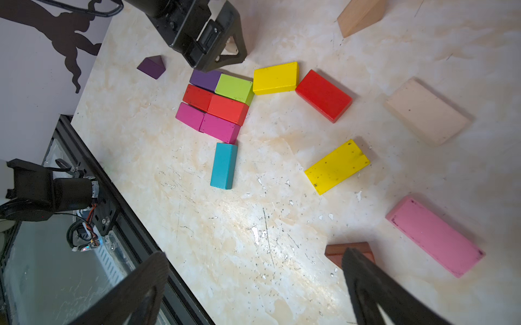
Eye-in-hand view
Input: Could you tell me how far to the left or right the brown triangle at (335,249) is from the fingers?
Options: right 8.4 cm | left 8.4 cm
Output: right 8.4 cm
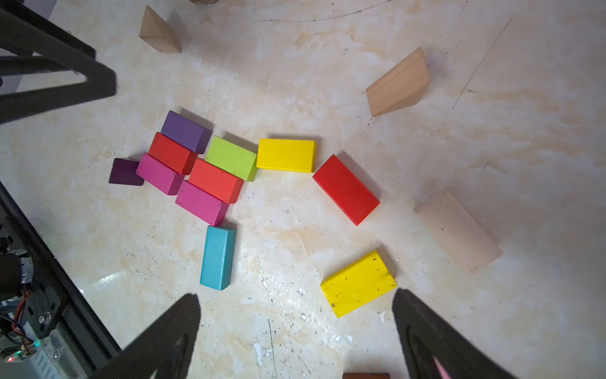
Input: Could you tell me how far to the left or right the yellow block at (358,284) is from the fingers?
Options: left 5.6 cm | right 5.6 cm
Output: right 5.6 cm
